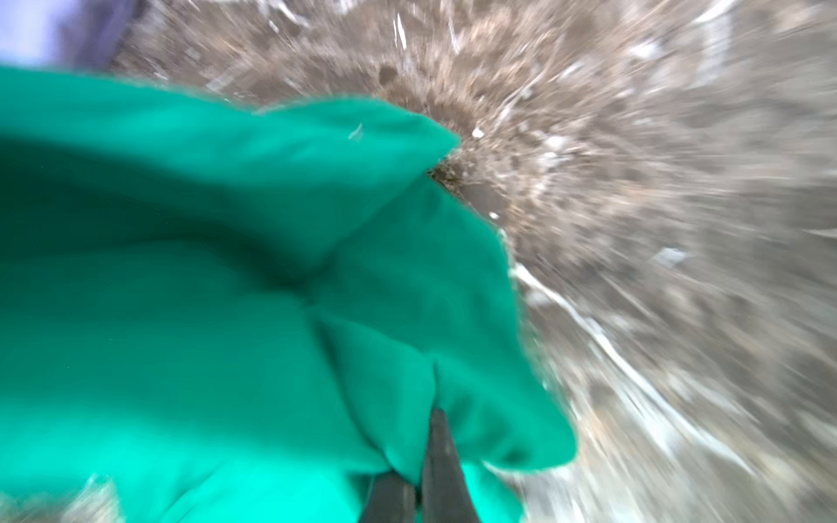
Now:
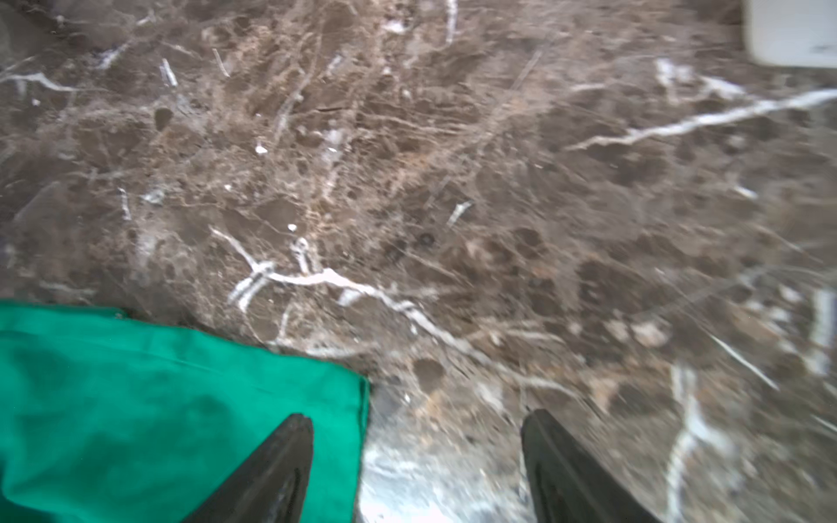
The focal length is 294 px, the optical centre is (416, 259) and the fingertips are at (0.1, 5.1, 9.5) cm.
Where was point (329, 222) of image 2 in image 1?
[531, 223]
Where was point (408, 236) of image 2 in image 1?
[610, 262]
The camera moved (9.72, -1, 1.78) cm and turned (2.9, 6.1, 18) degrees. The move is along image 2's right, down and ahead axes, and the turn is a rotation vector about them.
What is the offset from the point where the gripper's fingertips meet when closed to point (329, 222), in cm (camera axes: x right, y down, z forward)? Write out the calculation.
In image 1: (531, 223)
Lens distortion: small
Corrected for the turn = (531, 223) rotated by (-2.9, -6.1, -18) degrees = (482, 211)
Shift in x = 482 - 329 = 153 px
Pixels from centre = 482 - 416 = 66 px
Depth = (focal length * move right - pixels from centre * move ahead) / shift = (294 * 9.72 - 66 * 1.78) / 153 = (2857.68 - 117.48) / 153 = 2740.2 / 153 = 17.9 cm
Right of the camera: about -5.3 cm
Down from the camera: about -2.1 cm
Offset = (right, down, depth) - fingertips = (-5.3, -2.1, 17.9) - (0.1, 5.1, 9.5) = (-5.4, -7.2, 8.4) cm
Would closing now pinch that exact spot? no
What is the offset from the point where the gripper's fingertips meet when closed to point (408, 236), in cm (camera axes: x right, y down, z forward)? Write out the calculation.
In image 1: (610, 262)
Lens distortion: small
Corrected for the turn = (610, 262) rotated by (-2.9, -6.1, -18) degrees = (562, 224)
Shift in x = 562 - 408 = 154 px
Pixels from centre = 562 - 416 = 146 px
Depth = (focal length * move right - pixels from centre * move ahead) / shift = (294 * 9.72 - 146 * 1.78) / 154 = (2857.68 - 259.88) / 154 = 2597.8 / 154 = 16.9 cm
Right of the camera = (x - centre x) * depth / focal length = (408 - 416) * 16.9 / 294 = -0.5 cm
Down from the camera = (y - centre y) * depth / focal length = (236 - 259) * 16.9 / 294 = -1.3 cm
Offset = (right, down, depth) - fingertips = (-0.5, -1.3, 16.9) - (0.1, 5.1, 9.5) = (-0.6, -6.4, 7.4) cm
Would closing now pinch that exact spot? no
